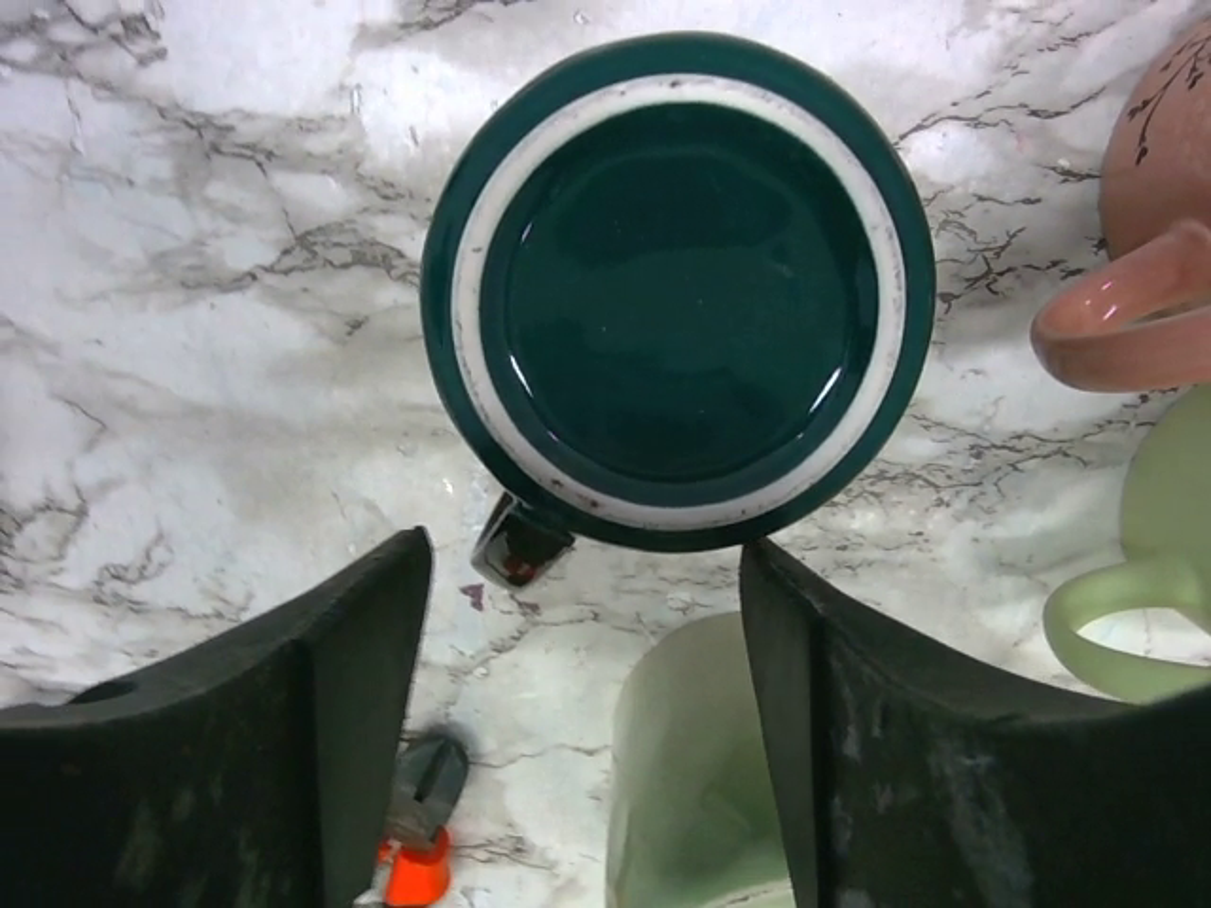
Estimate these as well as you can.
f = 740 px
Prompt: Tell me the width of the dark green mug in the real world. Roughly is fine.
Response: about 78 mm

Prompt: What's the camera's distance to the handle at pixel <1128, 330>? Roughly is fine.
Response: about 140 mm

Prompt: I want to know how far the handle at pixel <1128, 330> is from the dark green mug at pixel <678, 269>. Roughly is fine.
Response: about 92 mm

